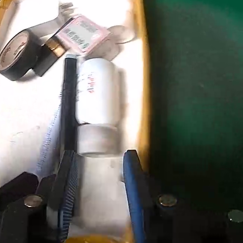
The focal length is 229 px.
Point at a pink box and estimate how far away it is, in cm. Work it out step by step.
Pixel: (81, 34)
Edges: (63, 26), (115, 56)
Size in the image = √((115 - 63)² + (56 - 26)²) = 60 px
Actual size ≈ 5.7 cm
Distance from the camera = focal length · actual size / size in the image = 229 · 5.7 / 60 = 21.8 cm
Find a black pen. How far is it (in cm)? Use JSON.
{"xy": [69, 104], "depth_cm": 18.7}
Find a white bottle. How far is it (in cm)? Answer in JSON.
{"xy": [98, 92], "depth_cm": 17.3}
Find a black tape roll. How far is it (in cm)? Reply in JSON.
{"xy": [19, 57], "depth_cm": 21.2}
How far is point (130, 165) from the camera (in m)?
0.103
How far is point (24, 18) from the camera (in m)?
0.280
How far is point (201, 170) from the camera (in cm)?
15.6
